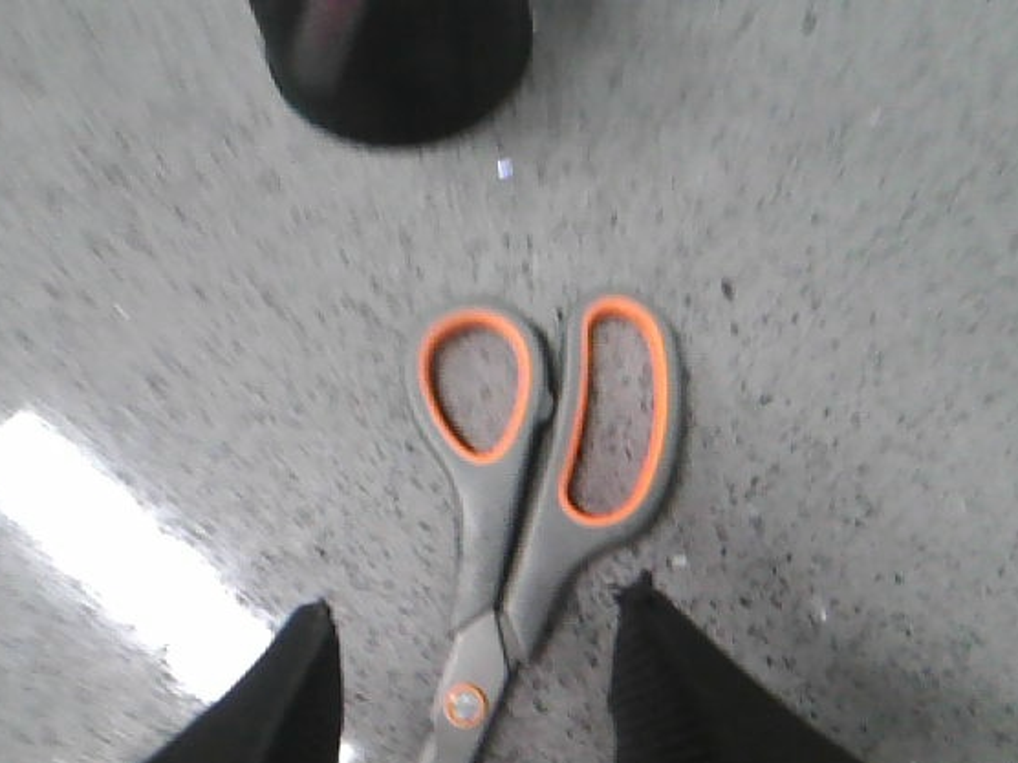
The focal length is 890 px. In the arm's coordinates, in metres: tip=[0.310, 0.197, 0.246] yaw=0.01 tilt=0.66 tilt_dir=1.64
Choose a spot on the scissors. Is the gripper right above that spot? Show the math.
Scissors: pixel (520, 549)
Spot straight below the gripper: (507, 680)
Error right in the picture: about 0.005 m
Error up in the picture: about 0.033 m
Picture right, in the arm's axes = (cos(yaw), sin(yaw)) = (cos(0.01), sin(0.01)) = (1.000, 0.010)
Picture up, in the arm's axes = (-sin(yaw), cos(yaw)) = (-0.010, 1.000)
Move = error right * picture right + error up * picture up = 0.005 * (1.000, 0.010) + 0.033 * (-0.010, 1.000) = (0.005, 0.033) m
New position = tip + move = (0.310, 0.197) + (0.005, 0.033) = (0.315, 0.230) m
Length of the move = sqrt(0.005^2 + 0.033^2) = 0.033 m
Lined up (within 0.02 m)? 0.033 >= 0.02, so no
